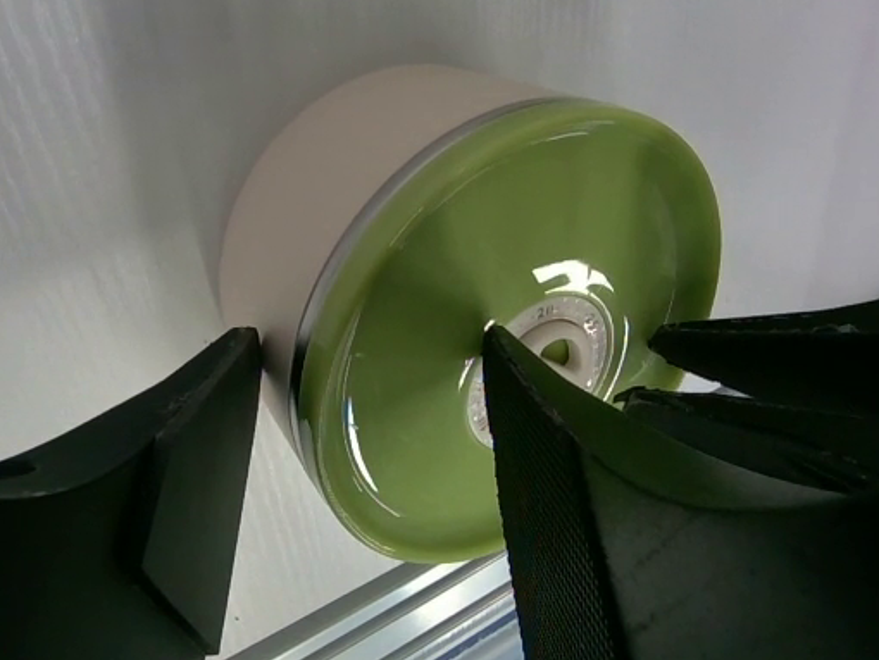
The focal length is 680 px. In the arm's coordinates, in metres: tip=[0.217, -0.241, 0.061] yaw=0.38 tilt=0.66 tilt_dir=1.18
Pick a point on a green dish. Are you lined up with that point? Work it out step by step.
Green dish: pixel (561, 200)
Where the gripper would land if lowered straight down: (364, 344)
Error right in the picture ≈ 0.038 m
Error up in the picture ≈ 0.031 m
Picture right, in the arm's axes = (cos(yaw), sin(yaw)) = (cos(0.38), sin(0.38)) = (0.929, 0.371)
Picture up, in the arm's axes = (-sin(yaw), cos(yaw)) = (-0.371, 0.929)
Move = error right · picture right + error up · picture up = 0.038 · (0.929, 0.371) + 0.031 · (-0.371, 0.929) = (0.024, 0.043) m
Goal = tip + move = (0.217, -0.241) + (0.024, 0.043) = (0.241, -0.198) m
Length of the move = √(0.024² + 0.043²) = 0.049 m
Lined up (within 0.02 m)? 0.049 ≥ 0.02, so no
